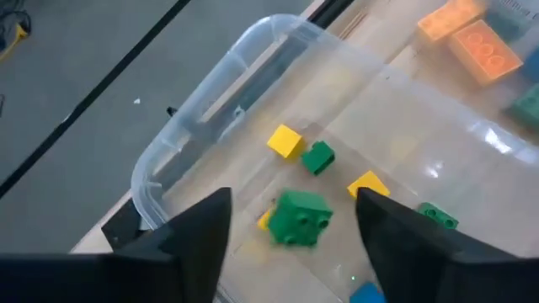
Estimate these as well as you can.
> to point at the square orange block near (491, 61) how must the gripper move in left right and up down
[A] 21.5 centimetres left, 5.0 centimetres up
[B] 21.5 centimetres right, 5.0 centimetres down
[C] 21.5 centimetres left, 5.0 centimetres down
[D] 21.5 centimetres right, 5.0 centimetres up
[D]
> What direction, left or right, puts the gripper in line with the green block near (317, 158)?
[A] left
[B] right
[B]
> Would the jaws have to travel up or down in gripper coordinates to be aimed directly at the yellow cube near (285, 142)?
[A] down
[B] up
[A]
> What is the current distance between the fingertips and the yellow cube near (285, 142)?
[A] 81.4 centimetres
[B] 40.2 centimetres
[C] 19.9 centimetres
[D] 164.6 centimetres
[C]
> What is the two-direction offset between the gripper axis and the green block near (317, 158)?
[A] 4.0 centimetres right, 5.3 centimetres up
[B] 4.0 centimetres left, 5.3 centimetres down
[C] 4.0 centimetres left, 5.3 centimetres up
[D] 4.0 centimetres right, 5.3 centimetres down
[D]
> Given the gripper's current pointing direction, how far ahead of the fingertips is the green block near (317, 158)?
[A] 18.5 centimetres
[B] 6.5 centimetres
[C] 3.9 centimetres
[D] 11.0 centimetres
[A]
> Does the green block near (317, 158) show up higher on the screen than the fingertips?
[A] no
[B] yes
[B]
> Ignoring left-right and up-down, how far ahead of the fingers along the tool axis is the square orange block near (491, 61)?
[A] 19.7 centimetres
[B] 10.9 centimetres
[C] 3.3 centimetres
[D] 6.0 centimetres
[A]
